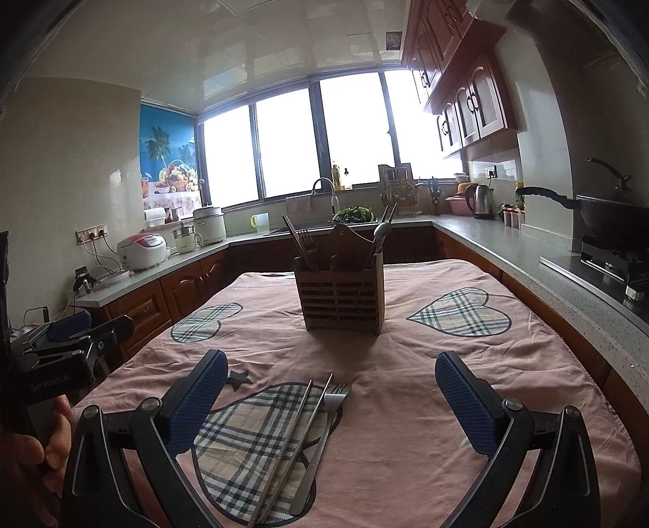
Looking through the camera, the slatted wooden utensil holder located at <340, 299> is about 43cm away.
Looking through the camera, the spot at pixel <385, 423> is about 23cm away.
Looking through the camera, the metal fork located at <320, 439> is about 23cm away.
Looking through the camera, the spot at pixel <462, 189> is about 165cm away.
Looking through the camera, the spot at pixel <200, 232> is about 174cm away.
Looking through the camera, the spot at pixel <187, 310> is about 129cm away.
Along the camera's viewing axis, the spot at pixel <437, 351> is 34cm out.
